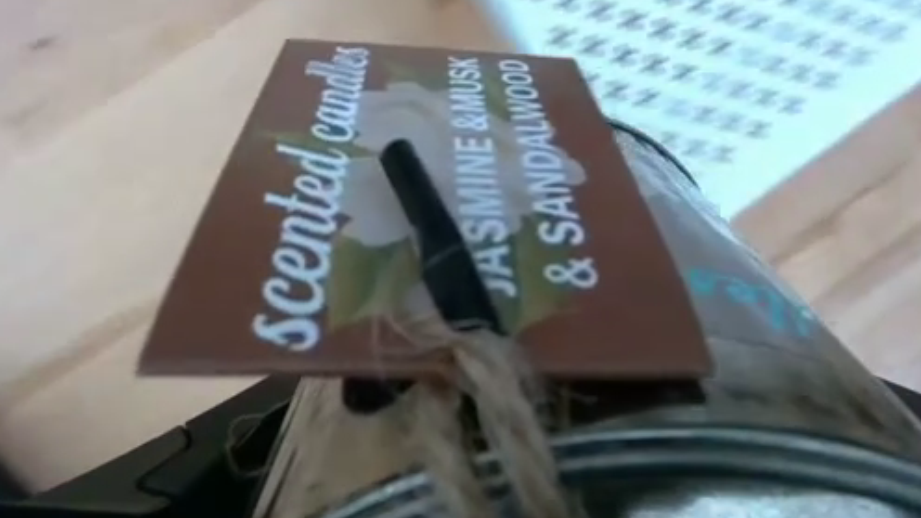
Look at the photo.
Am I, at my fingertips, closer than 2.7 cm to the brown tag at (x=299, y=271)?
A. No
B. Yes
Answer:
A
